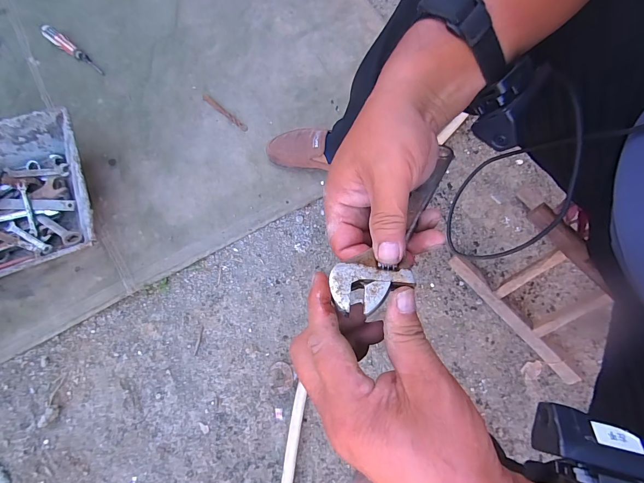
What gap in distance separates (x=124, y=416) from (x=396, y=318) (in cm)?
65.6

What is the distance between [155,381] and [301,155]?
0.532 metres

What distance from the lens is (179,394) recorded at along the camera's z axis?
63.6 cm

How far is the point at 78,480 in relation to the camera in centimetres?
58.5

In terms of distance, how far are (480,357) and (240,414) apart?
1.630ft

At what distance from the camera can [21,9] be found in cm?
80.6

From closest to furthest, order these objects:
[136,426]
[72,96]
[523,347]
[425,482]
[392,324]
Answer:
[425,482], [392,324], [136,426], [523,347], [72,96]

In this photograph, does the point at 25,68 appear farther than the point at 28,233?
Yes

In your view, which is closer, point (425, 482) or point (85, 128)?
point (425, 482)

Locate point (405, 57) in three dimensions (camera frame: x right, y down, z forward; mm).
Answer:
(57, -126, 224)

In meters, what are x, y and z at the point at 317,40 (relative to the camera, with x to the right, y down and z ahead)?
(-0.011, -0.495, 0.805)

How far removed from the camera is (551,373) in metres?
0.669

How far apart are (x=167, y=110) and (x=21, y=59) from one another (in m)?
0.372

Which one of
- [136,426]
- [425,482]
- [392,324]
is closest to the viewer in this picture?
[425,482]

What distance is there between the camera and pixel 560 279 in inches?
27.83

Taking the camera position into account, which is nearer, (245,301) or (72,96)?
(245,301)

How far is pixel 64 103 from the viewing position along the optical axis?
752 millimetres

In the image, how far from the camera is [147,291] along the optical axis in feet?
2.217

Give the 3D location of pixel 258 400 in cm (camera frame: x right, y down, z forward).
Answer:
(-12.4, 31.2, 64.3)

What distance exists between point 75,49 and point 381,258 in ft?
3.127

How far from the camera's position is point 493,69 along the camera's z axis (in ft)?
0.785

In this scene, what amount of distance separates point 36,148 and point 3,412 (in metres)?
0.512

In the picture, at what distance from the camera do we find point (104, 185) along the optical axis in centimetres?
71.1
